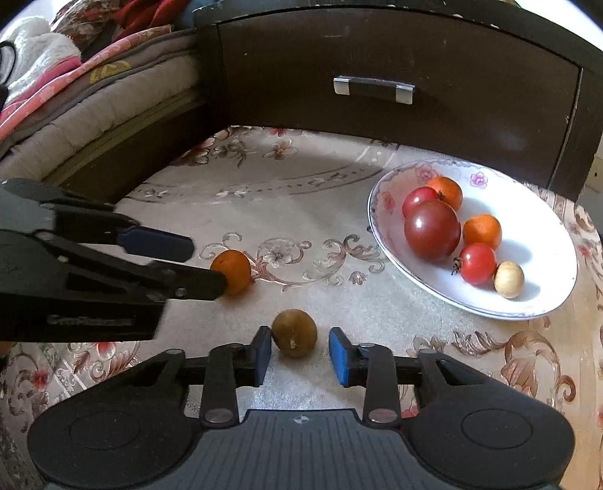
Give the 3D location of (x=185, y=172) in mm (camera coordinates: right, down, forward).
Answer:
(-155, -122, 331)

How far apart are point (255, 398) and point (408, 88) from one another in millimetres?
307

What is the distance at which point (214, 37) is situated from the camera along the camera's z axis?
0.949ft

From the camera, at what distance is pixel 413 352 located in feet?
0.516

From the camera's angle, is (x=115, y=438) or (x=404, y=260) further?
(x=404, y=260)

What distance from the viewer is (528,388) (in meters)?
0.121

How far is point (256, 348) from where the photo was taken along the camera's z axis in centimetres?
10.4

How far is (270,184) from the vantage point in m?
0.293

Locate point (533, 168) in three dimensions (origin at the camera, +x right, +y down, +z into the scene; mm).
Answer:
(262, -110, 221)

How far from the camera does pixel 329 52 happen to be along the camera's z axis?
0.254 m

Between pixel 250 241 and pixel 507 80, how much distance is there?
1.015 feet

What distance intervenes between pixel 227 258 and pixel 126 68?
1.112ft

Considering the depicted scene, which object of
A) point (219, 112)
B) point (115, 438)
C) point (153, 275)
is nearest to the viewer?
point (115, 438)

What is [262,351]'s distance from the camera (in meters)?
0.108

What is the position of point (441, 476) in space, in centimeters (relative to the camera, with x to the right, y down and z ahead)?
(2.5, 3.8, 3.5)

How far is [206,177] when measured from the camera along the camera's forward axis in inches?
12.53

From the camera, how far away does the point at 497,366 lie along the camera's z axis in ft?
0.452

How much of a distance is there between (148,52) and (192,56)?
0.082m

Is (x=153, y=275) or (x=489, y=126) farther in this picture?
(x=489, y=126)

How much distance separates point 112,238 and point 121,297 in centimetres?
7.9

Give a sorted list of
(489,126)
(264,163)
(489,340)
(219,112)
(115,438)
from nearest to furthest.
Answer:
(115,438) < (489,340) < (489,126) < (264,163) < (219,112)

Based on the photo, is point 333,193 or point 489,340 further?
point 333,193
